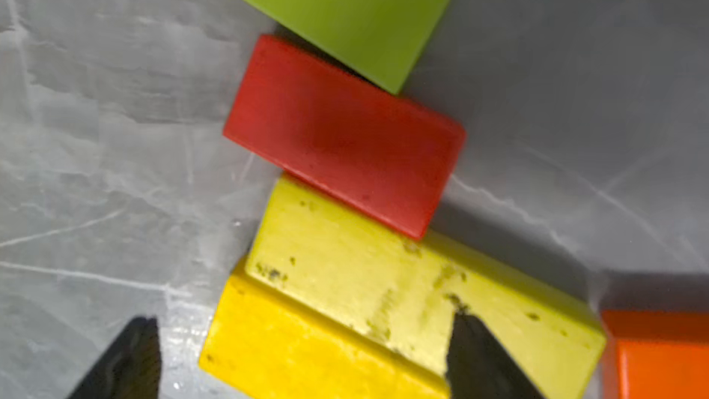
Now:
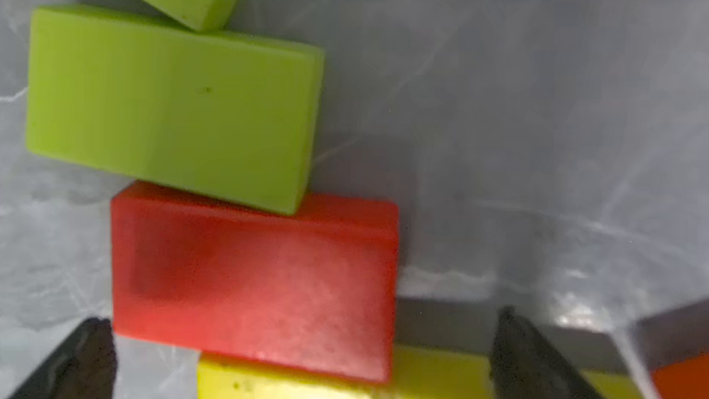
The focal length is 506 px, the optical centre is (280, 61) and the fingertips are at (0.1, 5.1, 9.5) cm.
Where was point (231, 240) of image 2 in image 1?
[341, 97]
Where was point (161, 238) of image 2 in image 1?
[290, 76]
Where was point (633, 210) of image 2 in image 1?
[630, 190]
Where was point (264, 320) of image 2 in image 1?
[342, 163]
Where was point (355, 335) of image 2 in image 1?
[407, 196]
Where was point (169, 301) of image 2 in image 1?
[276, 124]
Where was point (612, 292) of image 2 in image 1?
[594, 245]
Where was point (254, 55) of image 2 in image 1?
out of view
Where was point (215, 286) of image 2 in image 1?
[315, 126]
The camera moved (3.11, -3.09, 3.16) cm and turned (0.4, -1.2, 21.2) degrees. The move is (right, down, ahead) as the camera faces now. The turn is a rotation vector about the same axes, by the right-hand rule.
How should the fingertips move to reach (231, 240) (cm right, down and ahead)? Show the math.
Same point in image 1: (341, 97)
Lens distortion: small
Without the rotation = (341, 97) rotated by (-0.4, 1.2, -21.2) degrees = (361, 74)
Disparity in y = 74 - 240 = -166 px
Pixels from centre = 74 - 61 = 13 px
Depth = (focal length × move down - pixels from centre × move ahead) / disparity = (506 × (-3.09) - 13 × 3.16) / (-166) = (-1563.54 - 41.08) / (-166) = -1604.62 / (-166) = 9.7 cm
Right of the camera ≈ -0.9 cm
Down from the camera ≈ 3.2 cm
From the fingertips = (right, down, depth) - fingertips = (-0.9, 3.2, 9.7) - (0.1, 5.1, 9.5) = (-1.0, -1.9, 0.2) cm
Is that point where the fingertips would close? maybe
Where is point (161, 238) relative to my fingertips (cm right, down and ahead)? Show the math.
Same point in image 1: (290, 76)
Lens distortion: small
Without the rotation = (290, 76) rotated by (-0.4, 1.2, -21.2) degrees = (306, 73)
Disparity in y = 73 - 238 = -165 px
Pixels from centre = 73 - 61 = 12 px
Depth = (focal length × move down - pixels from centre × move ahead) / disparity = (506 × (-3.09) - 12 × 3.16) / (-165) = (-1563.54 - 37.92) / (-165) = -1601.46 / (-165) = 9.7 cm
Right of the camera ≈ -2.3 cm
Down from the camera ≈ 3.2 cm
From the fingertips = (right, down, depth) - fingertips = (-2.3, 3.2, 9.7) - (0.1, 5.1, 9.5) = (-2.4, -1.9, 0.2) cm
Is that point where the fingertips would close? maybe
